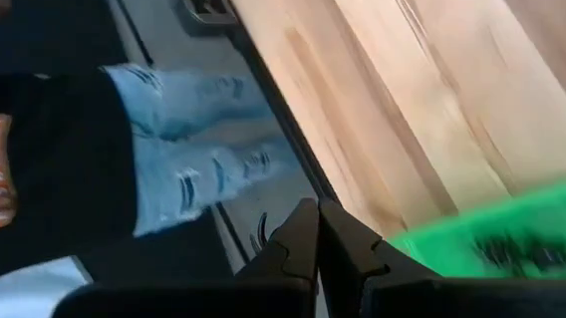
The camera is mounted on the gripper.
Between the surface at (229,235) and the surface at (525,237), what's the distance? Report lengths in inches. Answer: Roughly 72.6 inches.
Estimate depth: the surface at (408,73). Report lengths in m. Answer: Around 0.233 metres.
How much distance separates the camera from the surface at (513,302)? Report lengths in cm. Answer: Around 3.4 centimetres.
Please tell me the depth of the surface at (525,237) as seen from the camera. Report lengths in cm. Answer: That's 20.6 centimetres.
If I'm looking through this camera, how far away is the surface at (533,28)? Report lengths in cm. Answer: Roughly 17.9 centimetres from the viewpoint.
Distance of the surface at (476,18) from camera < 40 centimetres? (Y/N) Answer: Y
